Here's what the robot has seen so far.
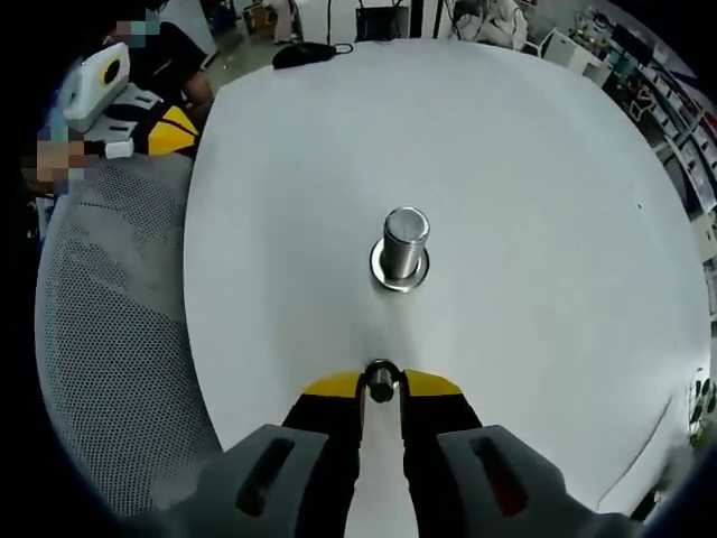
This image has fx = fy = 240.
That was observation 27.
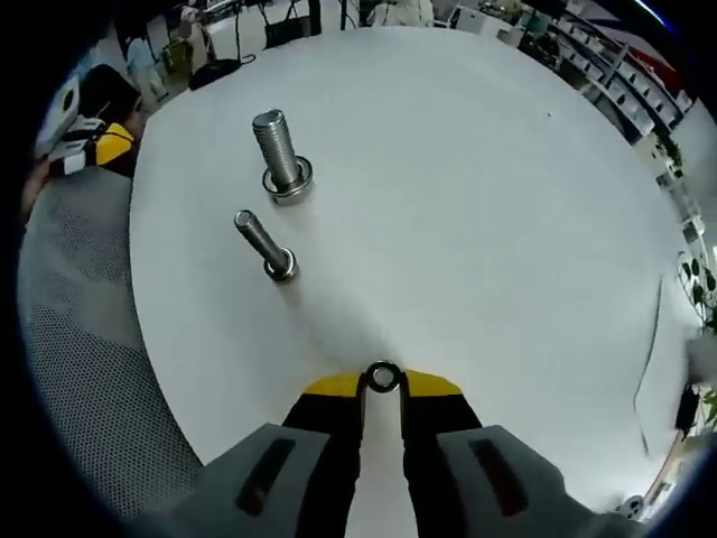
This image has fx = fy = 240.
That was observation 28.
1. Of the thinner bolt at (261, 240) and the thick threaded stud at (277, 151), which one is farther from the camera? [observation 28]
The thick threaded stud sits farther back.
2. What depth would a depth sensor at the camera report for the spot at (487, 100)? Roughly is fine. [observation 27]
The depth is 226 mm.
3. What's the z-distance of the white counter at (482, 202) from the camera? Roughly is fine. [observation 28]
Somewhere near 169 mm.
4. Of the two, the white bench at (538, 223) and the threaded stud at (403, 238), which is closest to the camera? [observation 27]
The closer one is the threaded stud.
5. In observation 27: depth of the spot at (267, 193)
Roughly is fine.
Its depth is about 185 mm.
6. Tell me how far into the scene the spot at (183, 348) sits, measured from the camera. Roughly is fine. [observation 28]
The camera is 123 mm from the spot at (183, 348).
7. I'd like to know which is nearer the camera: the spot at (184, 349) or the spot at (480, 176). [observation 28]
The spot at (184, 349) sits closer.
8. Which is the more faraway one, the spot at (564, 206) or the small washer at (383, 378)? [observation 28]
The more distant is the spot at (564, 206).
